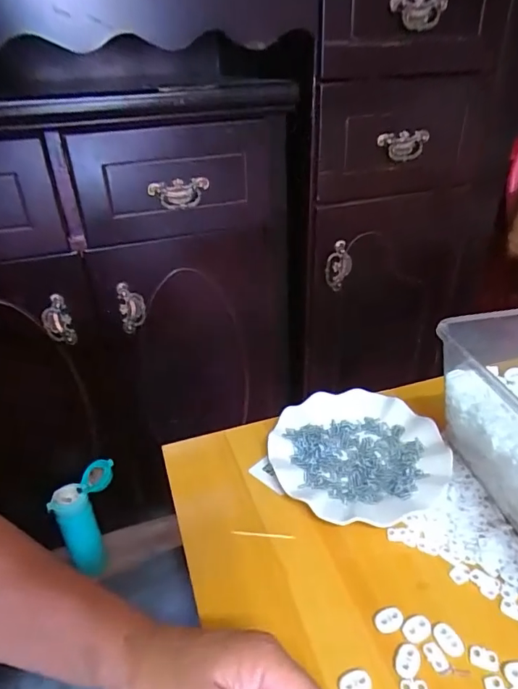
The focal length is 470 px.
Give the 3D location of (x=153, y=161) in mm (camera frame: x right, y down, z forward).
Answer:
(-148, -257, 658)

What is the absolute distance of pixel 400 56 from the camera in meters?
0.693

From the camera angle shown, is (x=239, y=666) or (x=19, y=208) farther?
(x=19, y=208)

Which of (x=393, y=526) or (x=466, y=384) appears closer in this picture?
(x=393, y=526)

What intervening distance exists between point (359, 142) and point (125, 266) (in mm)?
412

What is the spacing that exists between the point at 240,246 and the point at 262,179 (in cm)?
11.1

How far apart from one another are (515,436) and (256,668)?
30.6 centimetres

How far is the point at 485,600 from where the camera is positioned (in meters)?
0.383

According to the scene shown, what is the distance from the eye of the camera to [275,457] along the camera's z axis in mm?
498

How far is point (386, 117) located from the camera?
2.270ft

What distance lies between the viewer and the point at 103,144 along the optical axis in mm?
617

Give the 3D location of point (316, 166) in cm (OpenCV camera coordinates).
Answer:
(9.2, -28.4, 74.6)

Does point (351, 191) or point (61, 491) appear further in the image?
point (61, 491)

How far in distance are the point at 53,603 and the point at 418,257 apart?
2.487 ft

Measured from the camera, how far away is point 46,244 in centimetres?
67.5

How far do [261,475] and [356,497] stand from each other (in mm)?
101

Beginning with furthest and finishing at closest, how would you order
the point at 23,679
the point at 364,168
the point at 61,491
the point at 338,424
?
the point at 61,491 → the point at 364,168 → the point at 338,424 → the point at 23,679

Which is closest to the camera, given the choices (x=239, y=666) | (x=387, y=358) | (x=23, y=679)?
(x=239, y=666)

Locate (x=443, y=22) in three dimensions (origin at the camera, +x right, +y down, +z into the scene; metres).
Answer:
(0.274, -0.477, 0.686)

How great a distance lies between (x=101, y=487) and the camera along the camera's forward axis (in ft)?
2.864

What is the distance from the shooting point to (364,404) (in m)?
0.562

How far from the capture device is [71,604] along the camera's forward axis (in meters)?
0.309

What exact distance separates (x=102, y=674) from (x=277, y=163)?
66.1 centimetres
